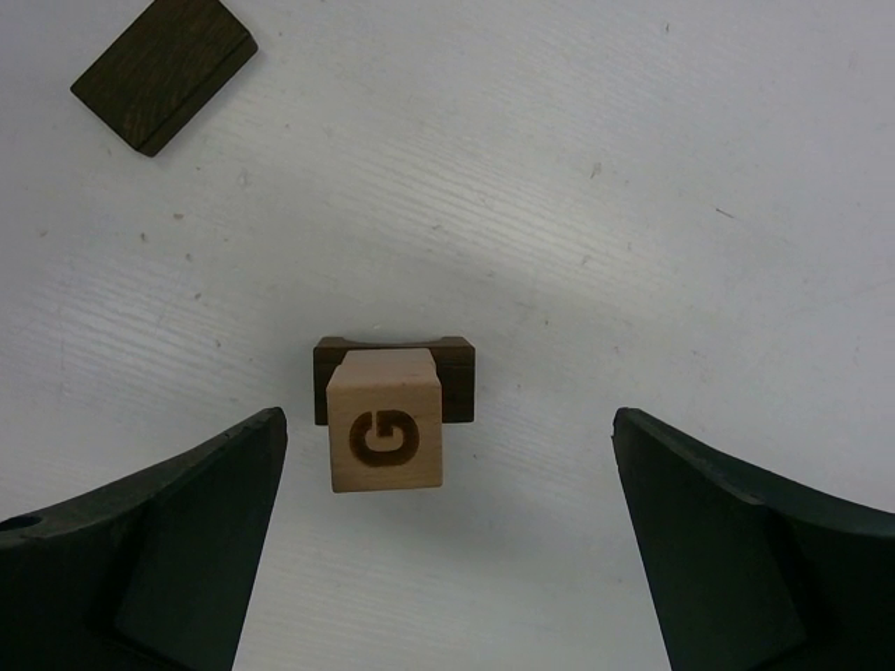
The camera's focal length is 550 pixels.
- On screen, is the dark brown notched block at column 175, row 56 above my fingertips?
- yes
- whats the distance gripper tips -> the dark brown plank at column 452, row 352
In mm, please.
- about 56 mm
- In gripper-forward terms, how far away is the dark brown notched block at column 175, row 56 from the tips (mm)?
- about 120 mm
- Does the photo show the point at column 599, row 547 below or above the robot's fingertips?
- below
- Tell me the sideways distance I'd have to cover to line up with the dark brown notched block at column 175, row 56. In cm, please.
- left by 9.9 cm
